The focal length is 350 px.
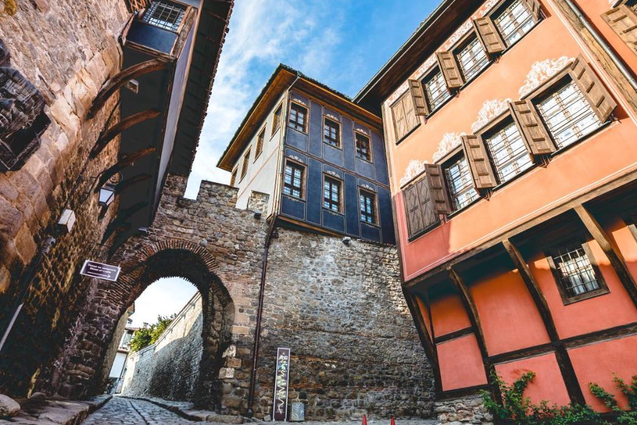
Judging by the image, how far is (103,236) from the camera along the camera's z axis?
8172mm

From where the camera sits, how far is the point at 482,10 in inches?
331

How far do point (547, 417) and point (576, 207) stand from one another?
3.14 metres

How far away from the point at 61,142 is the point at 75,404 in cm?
443

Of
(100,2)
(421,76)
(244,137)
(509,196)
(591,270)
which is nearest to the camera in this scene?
(100,2)

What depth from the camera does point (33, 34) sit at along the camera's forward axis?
10.5ft

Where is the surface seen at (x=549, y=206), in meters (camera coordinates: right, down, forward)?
(3.80, -0.11, 5.55)

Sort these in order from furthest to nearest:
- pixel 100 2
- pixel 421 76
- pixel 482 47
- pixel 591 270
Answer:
1. pixel 421 76
2. pixel 482 47
3. pixel 591 270
4. pixel 100 2

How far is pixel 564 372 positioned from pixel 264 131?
1254 centimetres

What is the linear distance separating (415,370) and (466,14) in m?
10.1

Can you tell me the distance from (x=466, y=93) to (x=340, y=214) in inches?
229

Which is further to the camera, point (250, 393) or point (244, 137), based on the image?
point (244, 137)

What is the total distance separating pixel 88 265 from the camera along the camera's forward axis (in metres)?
6.54

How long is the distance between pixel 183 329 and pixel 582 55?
16255mm

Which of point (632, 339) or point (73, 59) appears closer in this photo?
point (73, 59)

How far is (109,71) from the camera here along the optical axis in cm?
471

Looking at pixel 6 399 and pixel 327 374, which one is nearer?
pixel 6 399

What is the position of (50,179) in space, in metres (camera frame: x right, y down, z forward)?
(-2.77, -0.35, 3.72)

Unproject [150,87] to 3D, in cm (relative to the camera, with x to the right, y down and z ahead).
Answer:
(-275, -206, 578)

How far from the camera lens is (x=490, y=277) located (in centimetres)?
654

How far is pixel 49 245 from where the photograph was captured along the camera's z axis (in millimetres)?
4335

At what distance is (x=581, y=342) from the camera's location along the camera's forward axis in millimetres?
5005

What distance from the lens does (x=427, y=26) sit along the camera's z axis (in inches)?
369
